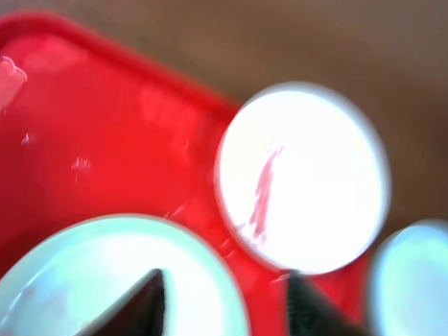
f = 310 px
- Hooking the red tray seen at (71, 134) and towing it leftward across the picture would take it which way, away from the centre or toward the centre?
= away from the centre
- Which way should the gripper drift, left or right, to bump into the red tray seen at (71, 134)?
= left
